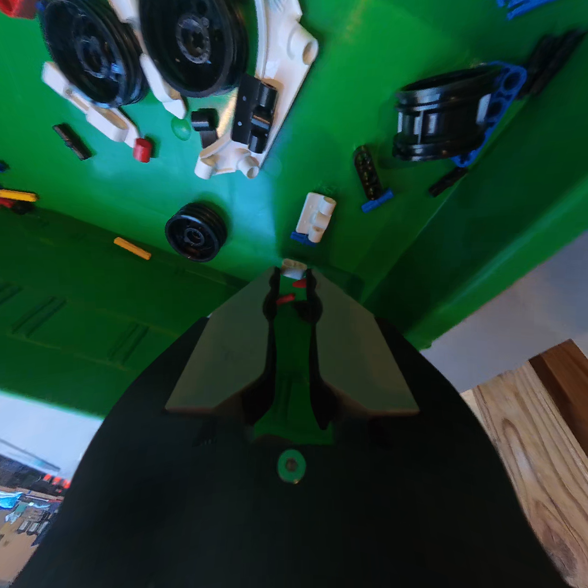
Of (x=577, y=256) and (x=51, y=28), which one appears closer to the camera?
(x=51, y=28)

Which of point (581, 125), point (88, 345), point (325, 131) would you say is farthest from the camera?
point (88, 345)

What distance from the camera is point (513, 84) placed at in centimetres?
8.7

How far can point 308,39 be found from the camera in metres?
0.08

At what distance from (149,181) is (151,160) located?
1.2 cm

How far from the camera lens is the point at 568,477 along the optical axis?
1.362ft

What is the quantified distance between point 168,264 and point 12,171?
0.10m

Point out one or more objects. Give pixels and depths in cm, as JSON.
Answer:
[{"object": "green bin", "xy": [95, 334], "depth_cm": 13.5}, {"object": "white connector", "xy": [315, 216], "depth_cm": 13.0}]

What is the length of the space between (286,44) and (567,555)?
2.359 feet

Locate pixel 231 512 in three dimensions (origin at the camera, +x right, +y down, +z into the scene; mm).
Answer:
(-11, 39, 44)

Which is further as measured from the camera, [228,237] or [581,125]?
[228,237]

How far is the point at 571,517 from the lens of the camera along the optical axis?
0.39 metres

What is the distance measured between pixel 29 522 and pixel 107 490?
20.197 ft

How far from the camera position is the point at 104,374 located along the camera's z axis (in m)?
0.12

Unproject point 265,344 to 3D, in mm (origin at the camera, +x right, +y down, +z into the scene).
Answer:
(-10, 17, 83)

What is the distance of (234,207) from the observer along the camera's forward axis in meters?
0.14

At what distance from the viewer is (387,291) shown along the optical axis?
151 mm

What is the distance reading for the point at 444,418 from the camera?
0.06 meters
